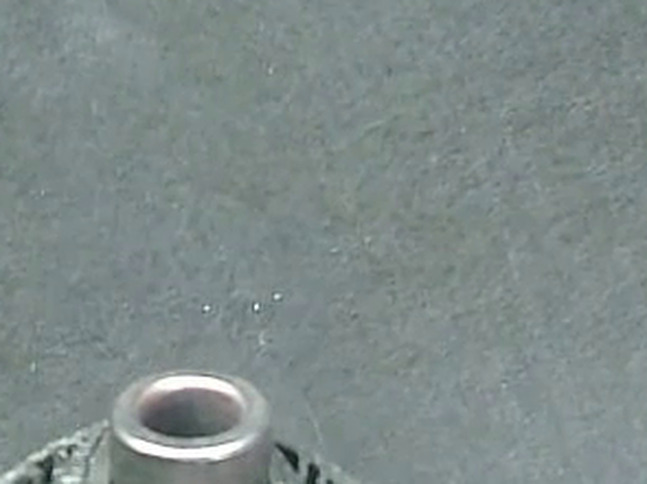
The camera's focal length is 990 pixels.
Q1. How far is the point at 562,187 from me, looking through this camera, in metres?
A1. Approximately 0.26 metres

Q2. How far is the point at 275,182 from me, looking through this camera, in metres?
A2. Approximately 0.25 metres

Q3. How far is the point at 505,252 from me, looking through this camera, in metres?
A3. Approximately 0.26 metres

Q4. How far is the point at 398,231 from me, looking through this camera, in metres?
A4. Approximately 0.25 metres

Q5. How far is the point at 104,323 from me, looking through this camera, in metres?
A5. Approximately 0.24 metres

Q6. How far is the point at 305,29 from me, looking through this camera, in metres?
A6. Approximately 0.25 metres

